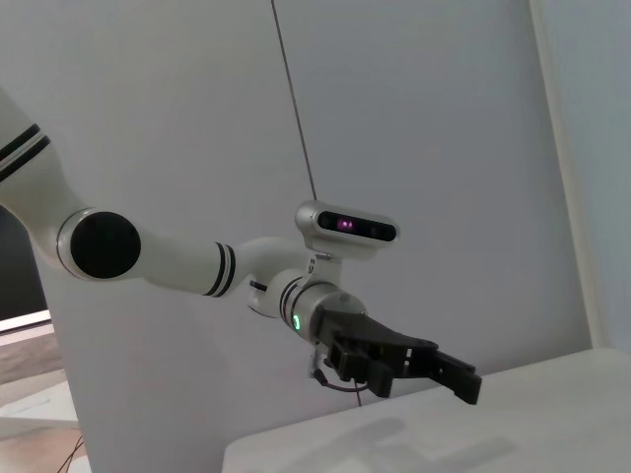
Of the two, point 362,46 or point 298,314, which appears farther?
point 362,46

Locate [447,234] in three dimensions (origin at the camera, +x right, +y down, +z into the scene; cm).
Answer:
(18.5, -0.6, 88.3)

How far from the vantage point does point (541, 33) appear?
2.701 ft

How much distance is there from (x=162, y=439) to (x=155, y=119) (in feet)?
1.449

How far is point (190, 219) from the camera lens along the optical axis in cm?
81.9

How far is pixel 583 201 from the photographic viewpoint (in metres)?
0.878

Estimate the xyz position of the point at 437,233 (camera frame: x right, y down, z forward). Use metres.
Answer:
(0.170, -0.007, 0.881)

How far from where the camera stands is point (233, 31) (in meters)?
0.803

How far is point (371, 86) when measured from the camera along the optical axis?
839 mm

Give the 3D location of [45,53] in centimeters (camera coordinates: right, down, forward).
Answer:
(-35.1, -23.5, 76.7)

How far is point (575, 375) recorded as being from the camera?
0.829 m

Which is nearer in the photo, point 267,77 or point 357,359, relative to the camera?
point 357,359

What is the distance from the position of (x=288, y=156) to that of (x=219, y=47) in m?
0.169

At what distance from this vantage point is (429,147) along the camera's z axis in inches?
33.96

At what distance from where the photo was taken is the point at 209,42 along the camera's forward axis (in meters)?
0.799

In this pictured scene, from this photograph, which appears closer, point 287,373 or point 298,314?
point 298,314

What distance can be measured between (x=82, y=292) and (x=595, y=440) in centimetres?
65.0

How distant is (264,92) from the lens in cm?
81.7

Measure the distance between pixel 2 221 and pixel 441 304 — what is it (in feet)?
4.400

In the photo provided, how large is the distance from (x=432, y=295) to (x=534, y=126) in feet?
0.950

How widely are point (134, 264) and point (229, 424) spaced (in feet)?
1.361
